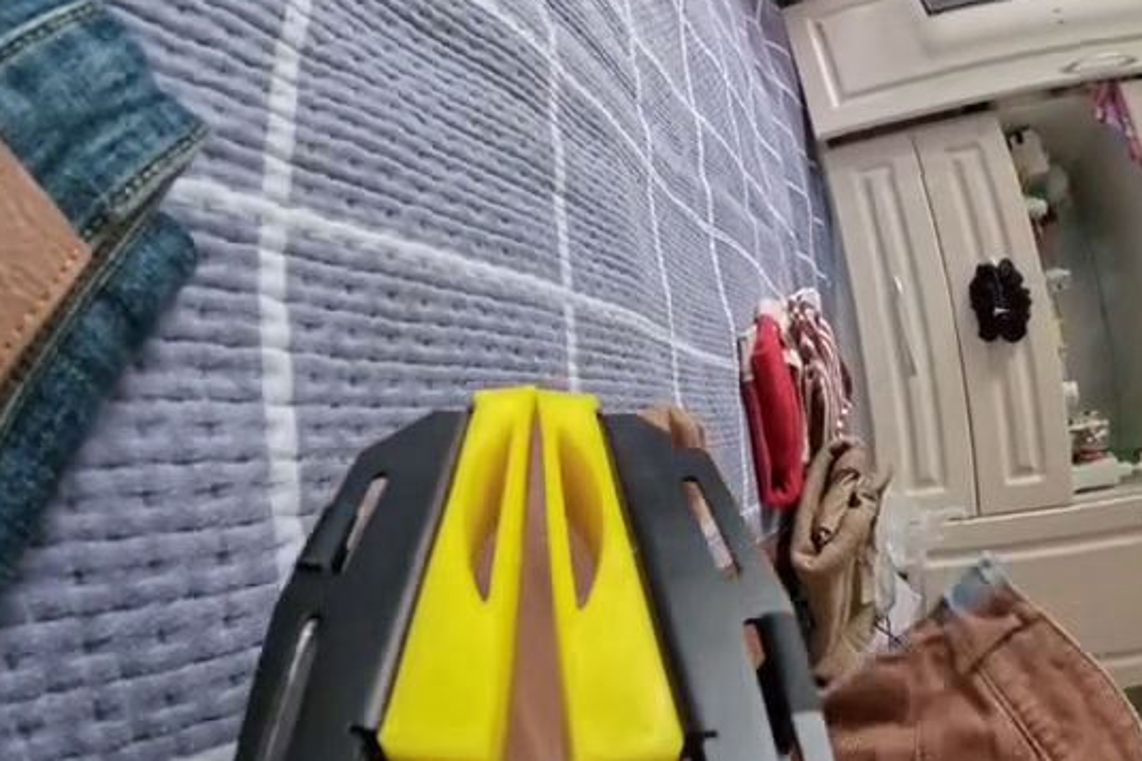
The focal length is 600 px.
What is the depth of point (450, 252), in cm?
43.7
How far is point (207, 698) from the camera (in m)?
0.227
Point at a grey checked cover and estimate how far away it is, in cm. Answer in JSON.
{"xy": [488, 84], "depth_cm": 50.3}
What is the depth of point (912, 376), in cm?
220.6
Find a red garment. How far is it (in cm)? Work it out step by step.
Pixel: (772, 403)
Edges: (758, 319), (791, 506)
Apparent size = √((791 − 758)² + (506 − 319)²) = 190 px
Physical size ≈ 38.5 cm
Depth = focal length × physical size ÷ apparent size = 600 × 38.5 ÷ 190 = 121.6 cm
